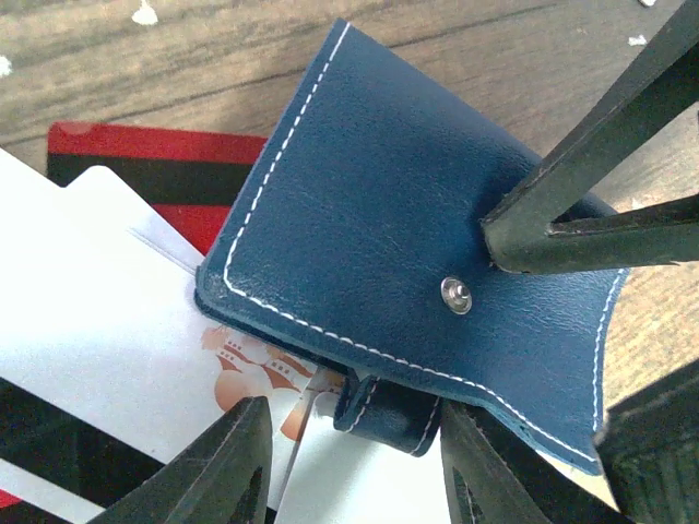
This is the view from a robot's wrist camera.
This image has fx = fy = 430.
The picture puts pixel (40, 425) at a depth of 8.7 cm.
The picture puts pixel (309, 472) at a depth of 10.4 cm.
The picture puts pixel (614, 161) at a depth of 9.0 cm.
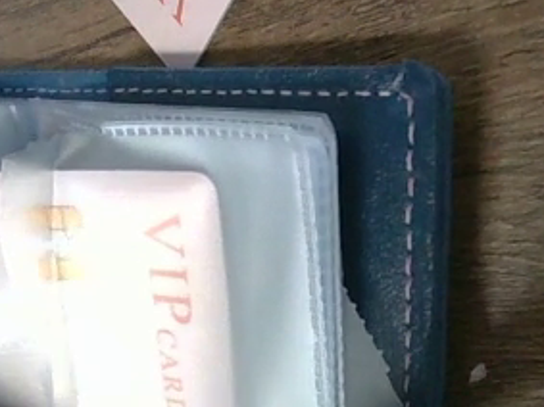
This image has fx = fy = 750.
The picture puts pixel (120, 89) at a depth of 11.5 cm.
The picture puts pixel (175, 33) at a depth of 11.4 cm.
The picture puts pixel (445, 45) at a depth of 8.6 cm.
